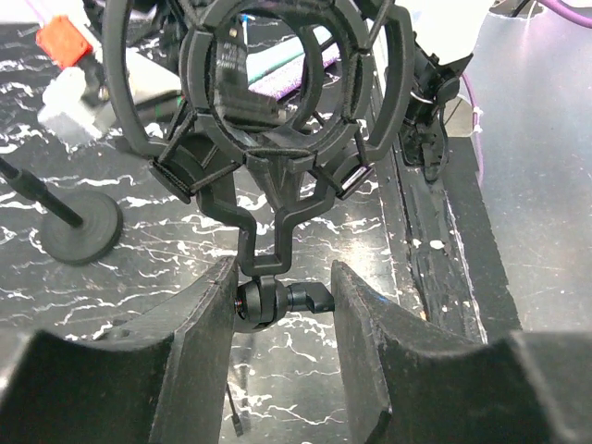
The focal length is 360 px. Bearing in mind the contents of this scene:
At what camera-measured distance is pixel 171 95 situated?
0.743 ft

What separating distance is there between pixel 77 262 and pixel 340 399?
1.262 ft

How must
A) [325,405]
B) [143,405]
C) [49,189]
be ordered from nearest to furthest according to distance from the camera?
[143,405]
[325,405]
[49,189]

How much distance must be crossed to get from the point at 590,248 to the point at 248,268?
0.584 meters

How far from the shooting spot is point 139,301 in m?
0.473

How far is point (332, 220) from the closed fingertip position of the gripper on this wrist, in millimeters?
380

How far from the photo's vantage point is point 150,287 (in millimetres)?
480

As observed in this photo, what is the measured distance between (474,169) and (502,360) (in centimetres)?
59.5

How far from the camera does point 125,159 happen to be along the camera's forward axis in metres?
0.556

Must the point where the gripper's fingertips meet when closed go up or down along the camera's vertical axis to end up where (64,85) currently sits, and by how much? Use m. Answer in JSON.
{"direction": "up", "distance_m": 0.088}

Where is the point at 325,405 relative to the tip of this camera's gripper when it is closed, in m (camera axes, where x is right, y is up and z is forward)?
(0.045, -0.198, 0.281)

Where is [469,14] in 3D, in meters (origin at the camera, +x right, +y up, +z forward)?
(0.203, 0.237, 0.403)

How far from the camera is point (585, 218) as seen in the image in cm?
53.2

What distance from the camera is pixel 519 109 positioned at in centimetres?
61.0

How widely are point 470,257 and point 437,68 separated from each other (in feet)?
0.847

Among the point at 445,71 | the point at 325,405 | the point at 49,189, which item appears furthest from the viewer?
the point at 49,189

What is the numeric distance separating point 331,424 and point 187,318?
1.329 feet

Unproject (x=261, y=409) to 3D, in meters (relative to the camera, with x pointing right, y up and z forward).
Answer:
(-0.033, -0.219, 0.427)

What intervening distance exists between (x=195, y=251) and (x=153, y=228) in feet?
0.234

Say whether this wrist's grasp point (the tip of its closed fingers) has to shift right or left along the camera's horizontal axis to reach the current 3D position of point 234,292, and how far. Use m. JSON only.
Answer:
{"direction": "left", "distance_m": 0.019}

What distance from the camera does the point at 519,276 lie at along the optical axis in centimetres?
49.6

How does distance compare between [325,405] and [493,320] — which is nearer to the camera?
[325,405]

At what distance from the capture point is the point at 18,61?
0.628 meters

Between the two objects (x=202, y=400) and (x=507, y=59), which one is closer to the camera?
(x=202, y=400)

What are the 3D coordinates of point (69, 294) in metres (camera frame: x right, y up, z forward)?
(-0.290, -0.092, 0.474)

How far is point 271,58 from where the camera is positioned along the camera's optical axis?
592 millimetres

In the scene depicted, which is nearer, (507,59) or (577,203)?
(577,203)
